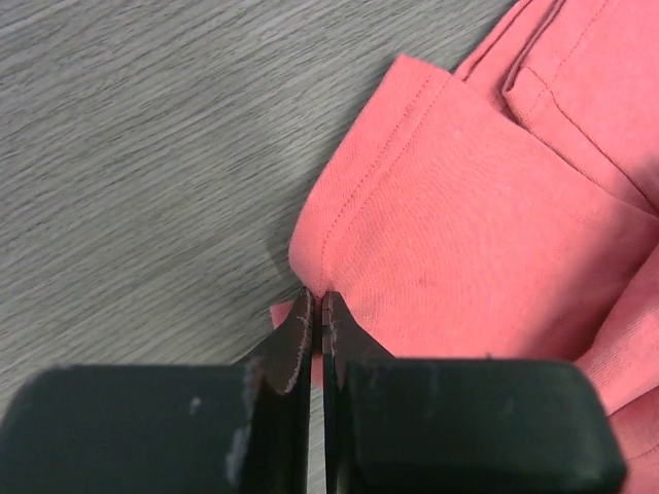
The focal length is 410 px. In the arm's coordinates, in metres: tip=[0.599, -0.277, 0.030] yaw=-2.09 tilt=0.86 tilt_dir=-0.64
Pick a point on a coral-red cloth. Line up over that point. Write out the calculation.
Coral-red cloth: at (479, 220)
Where the gripper would land: (320, 297)
Gap right in the picture ≈ 0.062 m
Gap up in the picture ≈ 0.029 m
Picture right, in the arm's axes = (cos(yaw), sin(yaw)) = (cos(-2.09), sin(-2.09)) = (-0.496, -0.868)
Picture up, in the arm's axes = (-sin(yaw), cos(yaw)) = (0.868, -0.496)
Move = gap right × picture right + gap up × picture up = 0.062 × (-0.496, -0.868) + 0.029 × (0.868, -0.496) = (-0.006, -0.068) m
New position = tip + move = (0.599, -0.277) + (-0.006, -0.068) = (0.593, -0.345) m
Length of the move = √((-0.006)² + (-0.068)²) = 0.068 m
Lined up before moving (within 0.02 m)? 0.068 ≥ 0.02, so no
